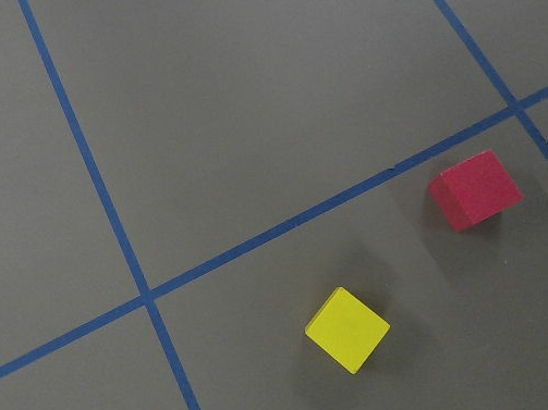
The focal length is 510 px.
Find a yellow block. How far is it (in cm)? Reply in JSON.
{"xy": [345, 327], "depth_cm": 41.3}
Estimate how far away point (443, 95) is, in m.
0.502
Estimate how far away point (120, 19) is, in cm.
56.9
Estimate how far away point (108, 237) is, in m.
0.509
